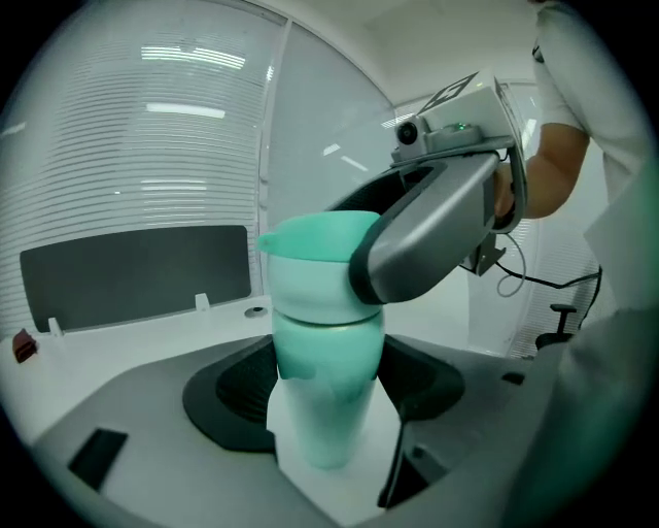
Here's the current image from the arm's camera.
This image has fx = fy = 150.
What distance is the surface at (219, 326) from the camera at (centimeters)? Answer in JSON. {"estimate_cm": 32.7}
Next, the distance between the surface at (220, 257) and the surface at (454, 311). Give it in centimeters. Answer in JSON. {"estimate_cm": 73.0}
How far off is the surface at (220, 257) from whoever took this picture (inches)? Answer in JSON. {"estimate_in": 16.3}
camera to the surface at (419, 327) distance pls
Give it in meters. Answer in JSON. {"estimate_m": 0.336}
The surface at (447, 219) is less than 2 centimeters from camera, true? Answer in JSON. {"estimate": false}
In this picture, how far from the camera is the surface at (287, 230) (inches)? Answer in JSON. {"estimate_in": 2.2}
